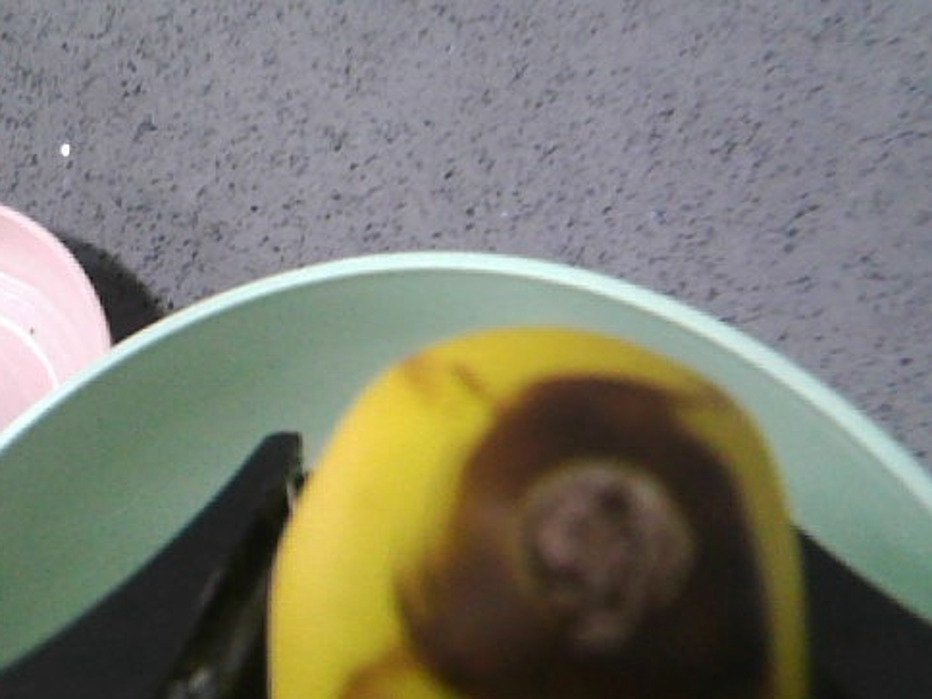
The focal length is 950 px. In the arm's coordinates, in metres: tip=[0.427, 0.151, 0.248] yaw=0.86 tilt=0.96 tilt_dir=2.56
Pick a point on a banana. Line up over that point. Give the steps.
Banana: at (540, 530)
Going straight down, the gripper lands at: (484, 500)
Offset right in the image ≈ 0.012 m
Offset up in the image ≈ -0.019 m
Image right, in the arm's axes = (cos(yaw), sin(yaw)) = (cos(0.86), sin(0.86)) = (0.652, 0.758)
Image up, in the arm's axes = (-sin(yaw), cos(yaw)) = (-0.758, 0.652)
Move = offset right × image right + offset up × image up = 0.012 × (0.652, 0.758) + (-0.019) × (-0.758, 0.652) = (0.022, -0.003) m
Target = tip + move = (0.427, 0.151) + (0.022, -0.003) = (0.449, 0.148) m
Length of the move = √(0.022² + (-0.003)²) = 0.022 m
Lined up before the move (within 0.02 m)? 0.022 ≥ 0.02, so no
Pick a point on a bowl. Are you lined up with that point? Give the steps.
Bowl: at (91, 482)
Going straight down, the gripper lands at: (484, 500)
Offset right in the image ≈ -0.087 m
Offset up in the image ≈ 0.026 m
Image right, in the arm's axes = (cos(yaw), sin(yaw)) = (cos(0.86), sin(0.86)) = (0.652, 0.758)
Image up, in the arm's axes = (-sin(yaw), cos(yaw)) = (-0.758, 0.652)
Move = offset right × image right + offset up × image up = -0.087 × (0.652, 0.758) + 0.026 × (-0.758, 0.652) = (-0.076, -0.049) m
Target = tip + move = (0.427, 0.151) + (-0.076, -0.049) = (0.351, 0.102) m
Length of the move = √((-0.076)² + (-0.049)²) = 0.090 m
Lined up (within 0.02 m)? 0.090 ≥ 0.02, so no
